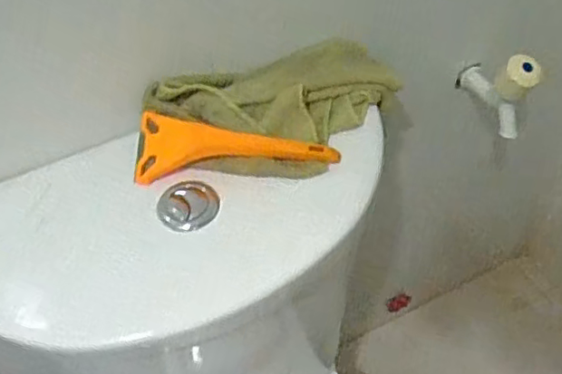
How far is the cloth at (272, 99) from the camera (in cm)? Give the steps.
Opposite edges: (144, 110), (372, 56)
True size ≈ 19.8 cm
Size in the image = √((372 - 144)² + (110 - 56)²) = 234 px
Focal length ≈ 590 px
Distance = focal length · true size / size in the image = 590 · 19.8 / 234 = 49.9 cm
